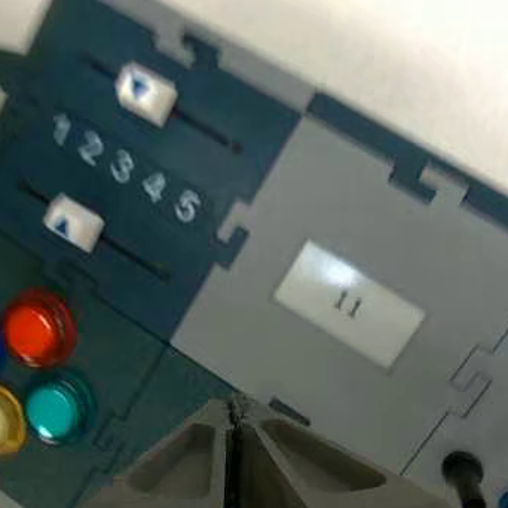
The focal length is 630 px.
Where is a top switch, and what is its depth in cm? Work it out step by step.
Pixel: (146, 92)
Edges: (118, 79), (171, 107)
Size in pixels = sqrt((171 - 118)^2 + (107 - 79)^2) = 60 px
Physical size: about 2.2 cm
Distance = focal length * physical size / size in pixels = 630 * 2.2 / 60 = 23.1 cm
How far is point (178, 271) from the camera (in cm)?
24.5
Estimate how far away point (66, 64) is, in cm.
24.7
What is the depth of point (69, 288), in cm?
25.8
